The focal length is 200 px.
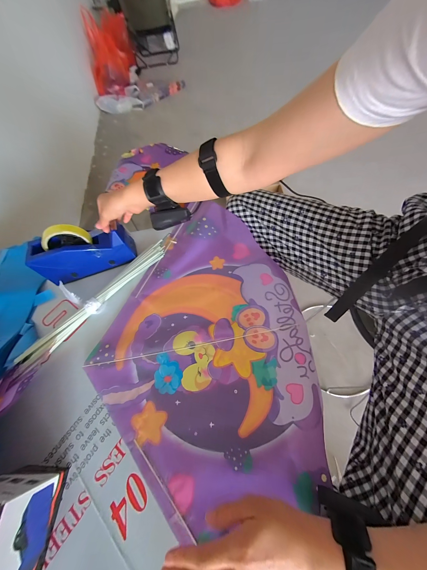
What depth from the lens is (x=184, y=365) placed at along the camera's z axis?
1.245 feet

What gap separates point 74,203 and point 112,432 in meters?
2.052

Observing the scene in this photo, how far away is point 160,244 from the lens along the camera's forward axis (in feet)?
1.666

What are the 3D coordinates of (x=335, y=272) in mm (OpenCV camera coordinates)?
(243, -26, 392)

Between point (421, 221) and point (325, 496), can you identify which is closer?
point (325, 496)

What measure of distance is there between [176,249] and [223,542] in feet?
1.595

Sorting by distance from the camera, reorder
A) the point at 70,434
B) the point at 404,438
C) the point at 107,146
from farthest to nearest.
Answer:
1. the point at 107,146
2. the point at 70,434
3. the point at 404,438

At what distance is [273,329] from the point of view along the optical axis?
15.64 inches

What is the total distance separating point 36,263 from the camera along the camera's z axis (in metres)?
0.414

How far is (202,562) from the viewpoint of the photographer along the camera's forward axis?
21.2cm

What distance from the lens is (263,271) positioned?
447 millimetres

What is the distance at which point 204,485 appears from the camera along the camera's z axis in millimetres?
296

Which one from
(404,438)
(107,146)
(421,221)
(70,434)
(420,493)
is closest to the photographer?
(420,493)

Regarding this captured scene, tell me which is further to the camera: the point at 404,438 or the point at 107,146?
the point at 107,146

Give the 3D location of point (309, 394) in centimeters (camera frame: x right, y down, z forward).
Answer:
(16.7, 19.2, 34.5)

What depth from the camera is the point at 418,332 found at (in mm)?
313

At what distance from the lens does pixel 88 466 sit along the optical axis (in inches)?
12.59

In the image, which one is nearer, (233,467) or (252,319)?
(233,467)

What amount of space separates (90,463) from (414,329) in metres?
0.565

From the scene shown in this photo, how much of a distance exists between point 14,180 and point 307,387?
7.828 feet

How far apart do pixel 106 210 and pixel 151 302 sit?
205 mm

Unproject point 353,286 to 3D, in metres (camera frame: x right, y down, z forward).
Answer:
(0.268, 0.003, 0.378)

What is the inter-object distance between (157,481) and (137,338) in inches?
9.03
